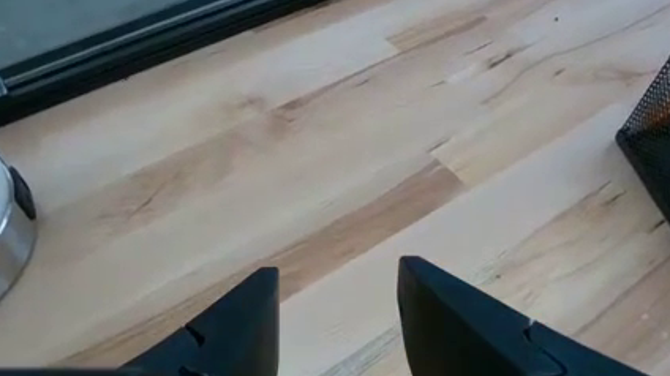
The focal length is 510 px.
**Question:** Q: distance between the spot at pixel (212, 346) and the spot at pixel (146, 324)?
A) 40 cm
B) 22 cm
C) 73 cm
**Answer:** B

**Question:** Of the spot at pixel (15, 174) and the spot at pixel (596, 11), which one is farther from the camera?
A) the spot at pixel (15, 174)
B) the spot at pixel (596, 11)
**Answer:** B

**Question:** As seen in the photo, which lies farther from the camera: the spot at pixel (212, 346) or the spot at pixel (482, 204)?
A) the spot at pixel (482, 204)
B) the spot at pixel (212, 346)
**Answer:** A

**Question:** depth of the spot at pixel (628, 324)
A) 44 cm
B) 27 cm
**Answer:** B

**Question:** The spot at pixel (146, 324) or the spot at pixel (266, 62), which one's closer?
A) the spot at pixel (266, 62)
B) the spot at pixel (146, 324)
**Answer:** B

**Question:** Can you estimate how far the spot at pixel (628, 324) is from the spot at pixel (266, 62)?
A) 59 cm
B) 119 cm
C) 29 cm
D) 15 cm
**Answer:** C

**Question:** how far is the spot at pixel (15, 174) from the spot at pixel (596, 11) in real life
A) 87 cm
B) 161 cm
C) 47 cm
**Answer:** C

